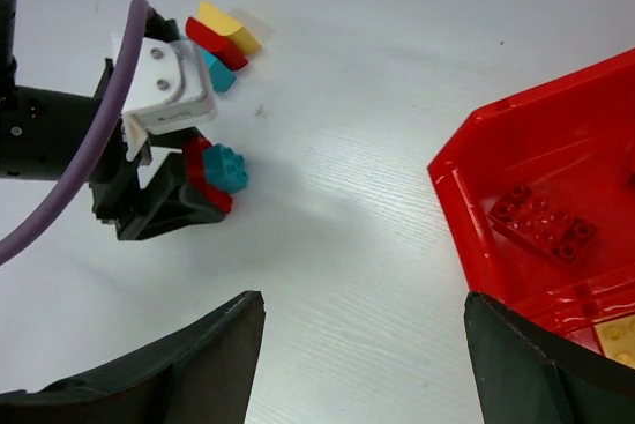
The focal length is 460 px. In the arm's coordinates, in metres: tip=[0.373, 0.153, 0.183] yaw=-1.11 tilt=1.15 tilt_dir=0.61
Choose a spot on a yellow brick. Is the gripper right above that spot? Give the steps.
Yellow brick: at (223, 24)
Going straight down, the gripper lands at: (445, 333)
Error right in the image ≈ -0.182 m
Error up in the image ≈ 0.275 m
Image right, in the arm's axes = (cos(yaw), sin(yaw)) = (cos(-1.11), sin(-1.11)) = (0.445, -0.896)
Image up, in the arm's axes = (-sin(yaw), cos(yaw)) = (0.896, 0.445)
Move = error right * image right + error up * image up = -0.182 * (0.445, -0.896) + 0.275 * (0.896, 0.445) = (0.165, 0.285) m
Target = tip + move = (0.373, 0.153) + (0.165, 0.285) = (0.538, 0.438) m
Length of the move = sqrt(0.165^2 + 0.285^2) = 0.329 m
Lined up (within 0.02 m)? 0.329 >= 0.02, so no
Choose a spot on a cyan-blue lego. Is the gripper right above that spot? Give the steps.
Cyan-blue lego: at (225, 175)
Going straight down, the gripper lands at: (445, 333)
Error right in the image ≈ -0.168 m
Error up in the image ≈ 0.128 m
Image right, in the arm's axes = (cos(yaw), sin(yaw)) = (cos(-1.11), sin(-1.11)) = (0.445, -0.896)
Image up, in the arm's axes = (-sin(yaw), cos(yaw)) = (0.896, 0.445)
Move = error right * image right + error up * image up = -0.168 * (0.445, -0.896) + 0.128 * (0.896, 0.445) = (0.040, 0.207) m
Target = tip + move = (0.373, 0.153) + (0.040, 0.207) = (0.413, 0.360) m
Length of the move = sqrt(0.040^2 + 0.207^2) = 0.211 m
Lined up (within 0.02 m)? 0.211 >= 0.02, so no
